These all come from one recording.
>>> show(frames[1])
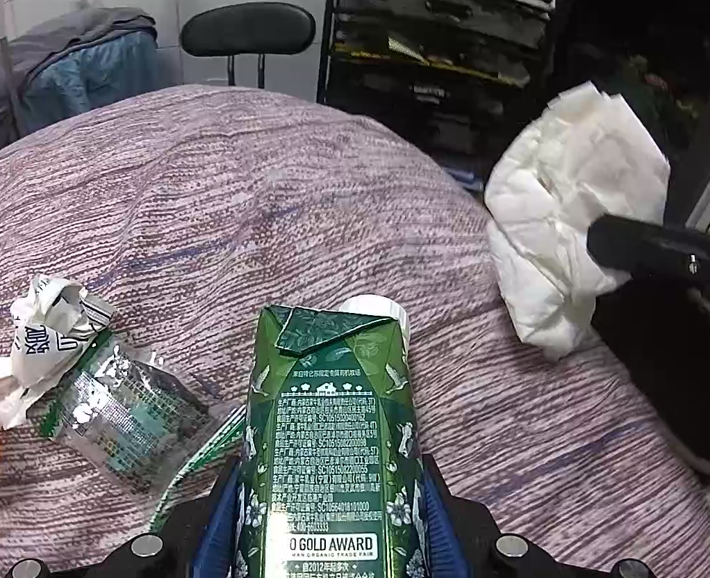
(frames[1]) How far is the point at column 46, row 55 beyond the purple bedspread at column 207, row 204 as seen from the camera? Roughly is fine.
around 316 mm

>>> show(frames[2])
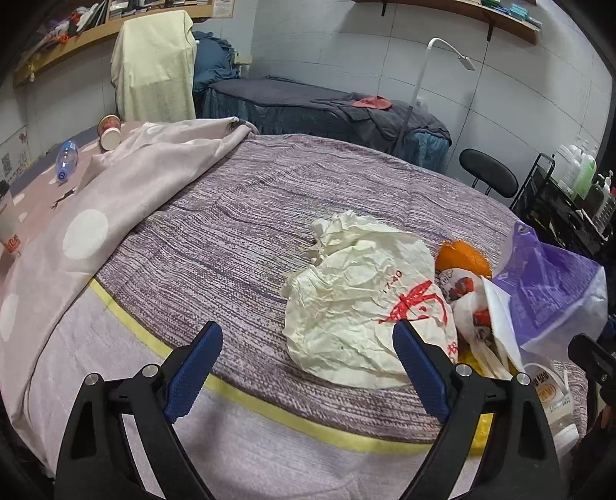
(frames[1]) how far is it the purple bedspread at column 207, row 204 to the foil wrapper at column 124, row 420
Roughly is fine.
around 113 mm

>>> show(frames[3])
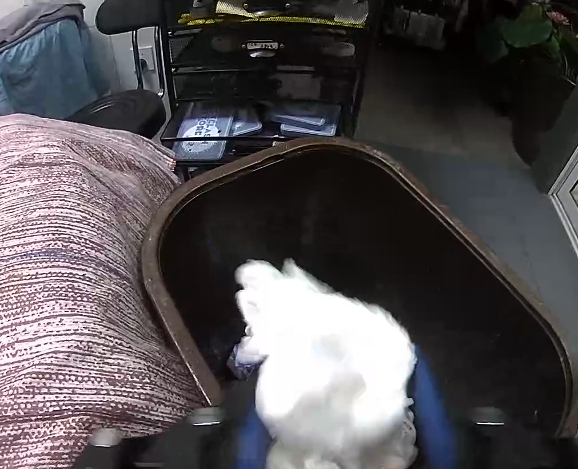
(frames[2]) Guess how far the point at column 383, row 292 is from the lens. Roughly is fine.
around 170 mm

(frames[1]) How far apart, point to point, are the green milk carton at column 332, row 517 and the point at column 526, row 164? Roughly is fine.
around 133 mm

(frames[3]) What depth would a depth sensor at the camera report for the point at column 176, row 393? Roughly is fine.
around 155 mm

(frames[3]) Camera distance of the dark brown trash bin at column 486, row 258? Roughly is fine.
around 220 mm

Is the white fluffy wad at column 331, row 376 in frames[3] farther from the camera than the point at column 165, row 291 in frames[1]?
no

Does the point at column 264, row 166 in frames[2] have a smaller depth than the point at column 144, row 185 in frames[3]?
no

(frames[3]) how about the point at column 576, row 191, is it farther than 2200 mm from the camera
no

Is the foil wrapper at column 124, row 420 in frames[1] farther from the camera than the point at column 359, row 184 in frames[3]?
no

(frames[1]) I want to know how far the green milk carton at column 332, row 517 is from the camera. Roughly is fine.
around 85 mm

